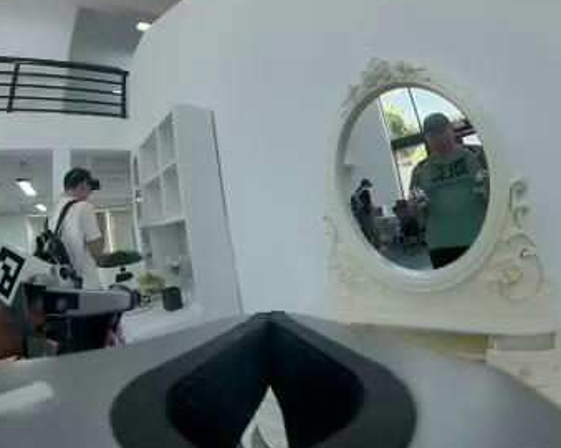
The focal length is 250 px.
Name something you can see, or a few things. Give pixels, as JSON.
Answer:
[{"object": "oval mirror", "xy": [431, 179]}]

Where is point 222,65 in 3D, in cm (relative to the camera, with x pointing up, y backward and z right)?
(89.7, -122.5, -33.0)

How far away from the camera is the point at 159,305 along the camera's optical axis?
54.56 inches

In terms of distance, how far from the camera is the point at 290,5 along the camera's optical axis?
0.83m

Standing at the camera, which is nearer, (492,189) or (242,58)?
(492,189)

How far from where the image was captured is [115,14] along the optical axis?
9.701 feet

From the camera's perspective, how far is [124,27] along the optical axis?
308.6cm

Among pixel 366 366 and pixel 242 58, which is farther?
pixel 242 58

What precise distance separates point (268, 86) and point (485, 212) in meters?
0.94

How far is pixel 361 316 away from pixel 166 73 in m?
2.30

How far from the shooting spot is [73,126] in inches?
97.09

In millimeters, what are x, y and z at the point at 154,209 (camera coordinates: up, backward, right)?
(88, -1627, -874)

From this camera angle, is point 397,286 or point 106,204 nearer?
point 397,286

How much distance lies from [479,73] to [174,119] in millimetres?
1318

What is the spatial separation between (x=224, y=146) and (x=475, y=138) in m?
1.15

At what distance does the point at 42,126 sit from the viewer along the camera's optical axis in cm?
219.3

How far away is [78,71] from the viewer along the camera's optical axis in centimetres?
262.7

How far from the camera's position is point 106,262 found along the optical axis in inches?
83.72
